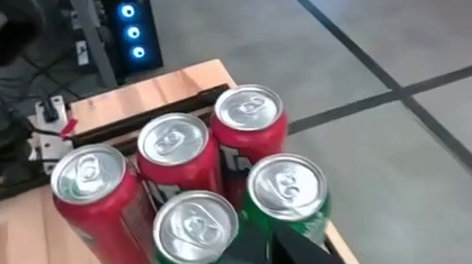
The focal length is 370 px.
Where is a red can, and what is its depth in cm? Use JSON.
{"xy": [101, 202], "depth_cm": 25.5}
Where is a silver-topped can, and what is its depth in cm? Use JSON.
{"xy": [197, 219], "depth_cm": 23.7}
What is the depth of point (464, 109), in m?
1.804
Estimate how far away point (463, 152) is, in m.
1.645
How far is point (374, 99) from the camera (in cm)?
189.0
